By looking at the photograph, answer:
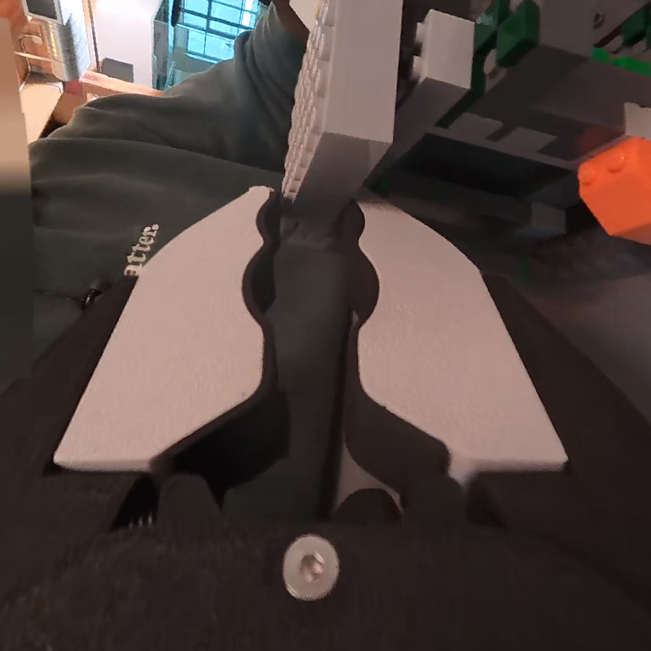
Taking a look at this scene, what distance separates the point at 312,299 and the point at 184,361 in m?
0.33

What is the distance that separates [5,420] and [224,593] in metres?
0.04

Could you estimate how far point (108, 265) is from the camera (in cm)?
37.3

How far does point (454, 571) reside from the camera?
5.6 cm

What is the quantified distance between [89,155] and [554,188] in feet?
1.32

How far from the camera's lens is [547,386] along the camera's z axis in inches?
3.04

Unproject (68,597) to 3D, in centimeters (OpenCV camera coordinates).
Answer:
(-2.5, 2.5, 5.3)

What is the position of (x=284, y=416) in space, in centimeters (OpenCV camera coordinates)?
(-3.0, 5.9, 36.2)

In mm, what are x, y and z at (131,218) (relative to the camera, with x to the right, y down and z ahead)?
(-164, -93, 397)

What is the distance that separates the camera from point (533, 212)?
0.15m

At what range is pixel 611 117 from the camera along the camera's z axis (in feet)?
0.31

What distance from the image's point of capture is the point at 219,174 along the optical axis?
424mm

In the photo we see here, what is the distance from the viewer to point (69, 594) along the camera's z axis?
53 mm

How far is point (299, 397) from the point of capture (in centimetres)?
37.4

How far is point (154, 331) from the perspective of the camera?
0.08m
